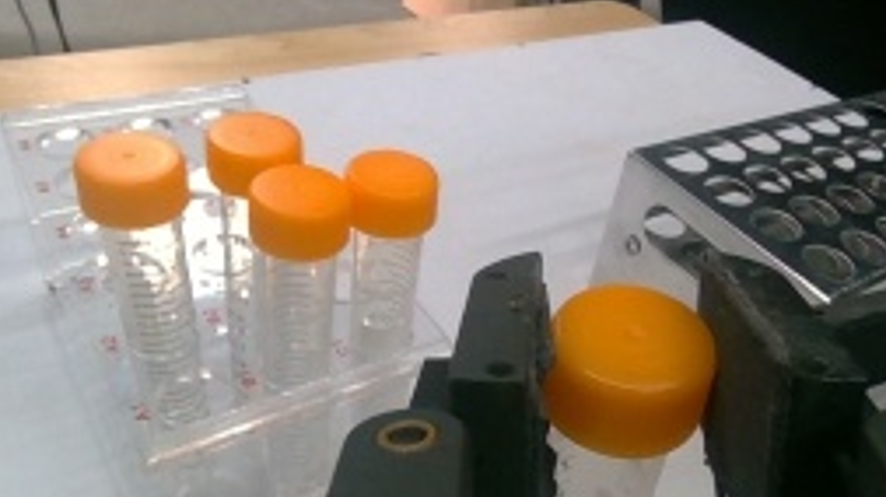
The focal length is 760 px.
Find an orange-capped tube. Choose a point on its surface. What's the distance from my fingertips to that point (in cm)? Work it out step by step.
Where the fingertips would meet: at (612, 351), depth ≈ 11.2 cm
Orange-capped tube: at (299, 194), depth ≈ 15.4 cm
Ahead = object depth − fingertip depth = 15.4 − 11.2 = 4.2 cm
Right of the fingertips ≈ -5.9 cm
Down from the fingertips ≈ -2.9 cm
Distance = √(ahead² + right² + down²) = √(4.2² + (-5.9)² + (-2.9)²) = 7.8 cm
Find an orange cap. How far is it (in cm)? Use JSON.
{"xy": [628, 383], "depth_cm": 9.4}
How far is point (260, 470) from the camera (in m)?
0.192
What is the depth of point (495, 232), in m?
0.364
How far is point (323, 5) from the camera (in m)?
2.222
